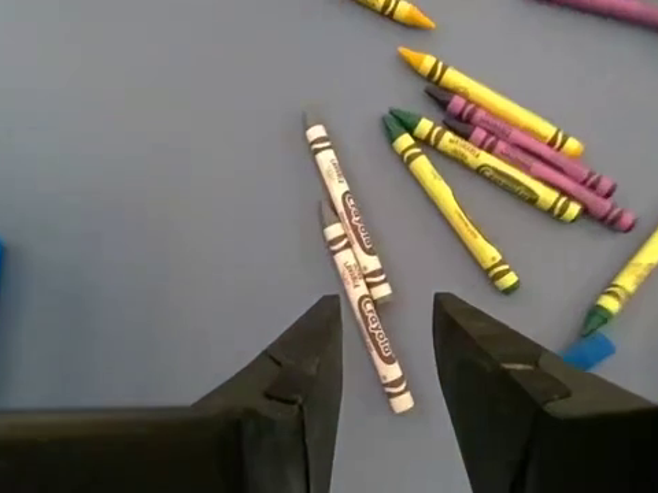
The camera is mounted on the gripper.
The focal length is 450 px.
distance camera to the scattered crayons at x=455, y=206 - 0.182m.
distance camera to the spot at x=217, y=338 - 0.180m.
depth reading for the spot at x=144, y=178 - 0.192m.
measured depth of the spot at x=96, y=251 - 0.187m.
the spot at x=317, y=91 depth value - 0.199m.
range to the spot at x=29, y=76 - 0.201m.
